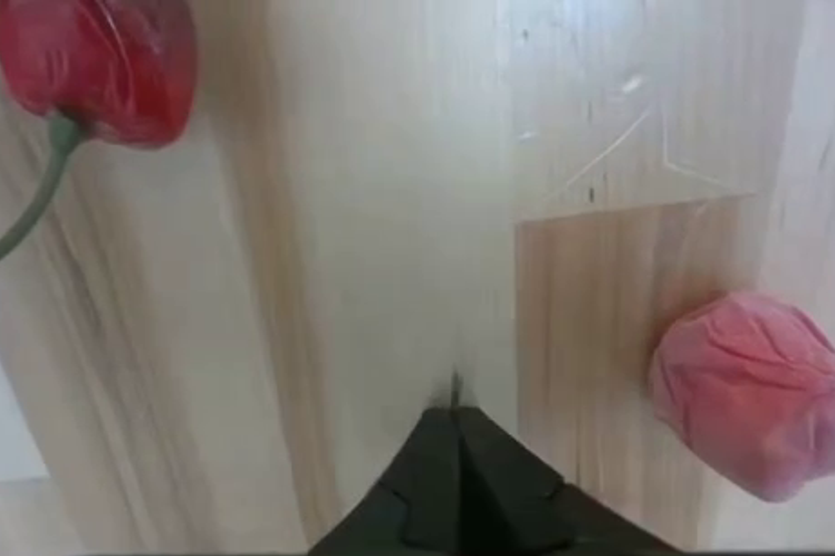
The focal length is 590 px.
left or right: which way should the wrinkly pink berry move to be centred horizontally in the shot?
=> Left
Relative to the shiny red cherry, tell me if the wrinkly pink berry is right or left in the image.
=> Right
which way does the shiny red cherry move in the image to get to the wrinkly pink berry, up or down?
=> Down
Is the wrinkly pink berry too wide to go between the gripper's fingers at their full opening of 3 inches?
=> No
